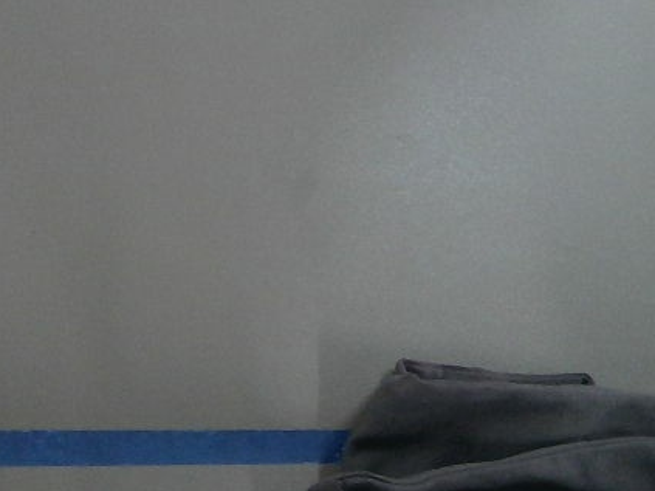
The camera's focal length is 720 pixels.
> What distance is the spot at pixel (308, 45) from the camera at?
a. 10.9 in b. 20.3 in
a
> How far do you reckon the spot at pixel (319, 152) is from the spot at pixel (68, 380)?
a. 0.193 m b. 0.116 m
b
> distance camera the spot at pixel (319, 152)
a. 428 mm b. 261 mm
b
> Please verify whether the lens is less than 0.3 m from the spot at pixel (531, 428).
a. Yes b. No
a
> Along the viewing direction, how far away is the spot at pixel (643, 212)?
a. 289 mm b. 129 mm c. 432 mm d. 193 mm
a
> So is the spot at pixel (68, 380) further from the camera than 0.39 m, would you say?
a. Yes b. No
b
